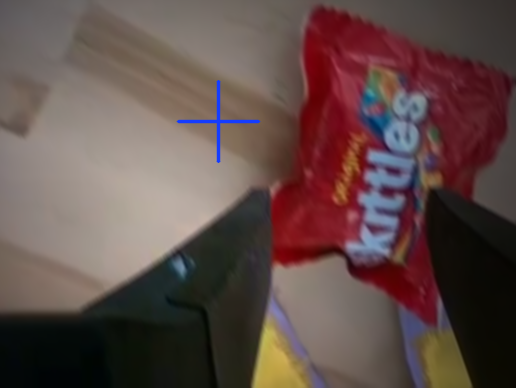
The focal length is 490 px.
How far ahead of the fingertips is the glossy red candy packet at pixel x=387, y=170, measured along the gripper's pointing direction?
~2.2 cm
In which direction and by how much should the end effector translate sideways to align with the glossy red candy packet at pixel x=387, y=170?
0.8 cm to the right
